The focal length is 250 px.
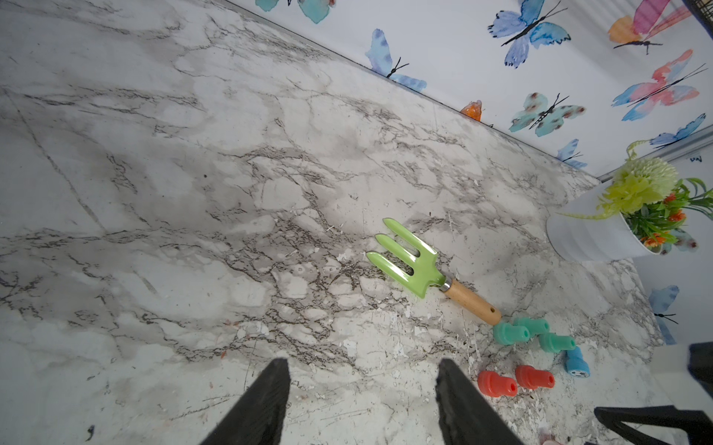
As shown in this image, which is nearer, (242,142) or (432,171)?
(242,142)

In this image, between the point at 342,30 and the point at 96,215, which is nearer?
the point at 96,215

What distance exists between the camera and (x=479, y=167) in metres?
0.462

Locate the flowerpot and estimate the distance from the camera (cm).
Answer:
(590, 238), 41.9 cm

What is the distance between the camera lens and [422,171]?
392mm

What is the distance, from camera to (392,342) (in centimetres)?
28.0

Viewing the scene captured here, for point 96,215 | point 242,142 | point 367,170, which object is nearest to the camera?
point 96,215

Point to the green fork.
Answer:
[422, 275]

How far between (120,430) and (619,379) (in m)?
0.685

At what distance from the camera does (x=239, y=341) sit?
222mm

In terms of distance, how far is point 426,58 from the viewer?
43.3cm

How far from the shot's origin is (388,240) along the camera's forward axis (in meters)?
0.316

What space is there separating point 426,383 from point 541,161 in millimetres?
548

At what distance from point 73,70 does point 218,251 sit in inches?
8.32

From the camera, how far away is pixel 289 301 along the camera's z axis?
0.250 metres

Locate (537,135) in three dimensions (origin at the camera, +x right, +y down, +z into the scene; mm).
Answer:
(423, -204, 594)

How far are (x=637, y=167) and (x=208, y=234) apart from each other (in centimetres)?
56.2

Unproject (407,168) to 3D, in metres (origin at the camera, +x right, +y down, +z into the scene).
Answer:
(0.072, -0.082, 0.380)

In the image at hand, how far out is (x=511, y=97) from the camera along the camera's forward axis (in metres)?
0.506
